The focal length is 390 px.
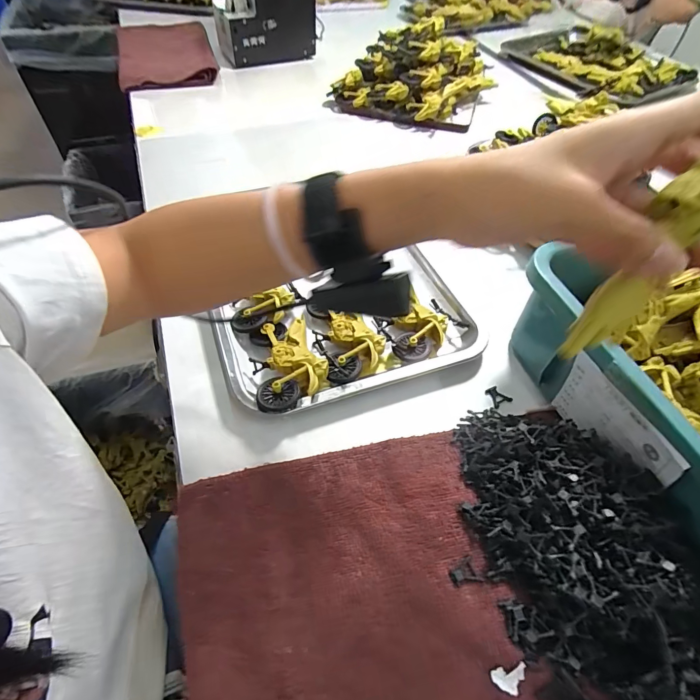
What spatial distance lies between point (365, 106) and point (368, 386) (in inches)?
23.01

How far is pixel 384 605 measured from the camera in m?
0.260

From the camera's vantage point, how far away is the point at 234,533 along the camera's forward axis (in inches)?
11.12

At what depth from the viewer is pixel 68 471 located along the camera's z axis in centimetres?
22.8

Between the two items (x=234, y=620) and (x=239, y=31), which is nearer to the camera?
(x=234, y=620)

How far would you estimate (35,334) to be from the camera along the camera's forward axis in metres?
0.202

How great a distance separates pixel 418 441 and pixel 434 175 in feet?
0.699

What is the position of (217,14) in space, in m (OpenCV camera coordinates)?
(-0.272, -0.673, 0.845)

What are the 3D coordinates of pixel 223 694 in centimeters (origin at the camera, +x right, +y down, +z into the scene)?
(-7.8, 21.4, 22.3)

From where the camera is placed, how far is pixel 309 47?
2.816ft

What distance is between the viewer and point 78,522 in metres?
0.234

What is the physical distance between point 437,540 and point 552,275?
0.241 meters

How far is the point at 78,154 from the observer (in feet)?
5.026

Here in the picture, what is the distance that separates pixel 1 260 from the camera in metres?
0.193

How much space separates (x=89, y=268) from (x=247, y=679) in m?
0.268

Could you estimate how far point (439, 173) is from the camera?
210 millimetres

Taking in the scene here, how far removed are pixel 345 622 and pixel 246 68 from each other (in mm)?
1011

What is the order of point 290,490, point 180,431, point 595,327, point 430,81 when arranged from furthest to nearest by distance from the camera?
point 430,81 > point 180,431 > point 290,490 > point 595,327

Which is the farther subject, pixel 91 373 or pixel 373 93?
pixel 91 373

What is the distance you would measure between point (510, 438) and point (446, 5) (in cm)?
108.4

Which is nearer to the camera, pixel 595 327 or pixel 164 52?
pixel 595 327

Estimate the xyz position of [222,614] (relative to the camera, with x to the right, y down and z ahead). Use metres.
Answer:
(-0.087, 0.180, 0.249)

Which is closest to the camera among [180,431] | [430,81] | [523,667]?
[523,667]
